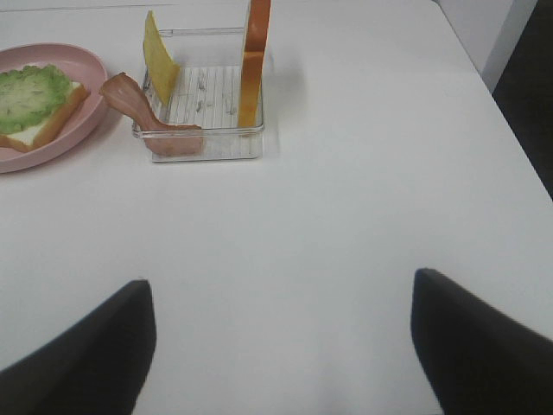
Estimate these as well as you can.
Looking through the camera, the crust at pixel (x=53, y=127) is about 48 centimeters away.
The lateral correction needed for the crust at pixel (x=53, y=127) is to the left.
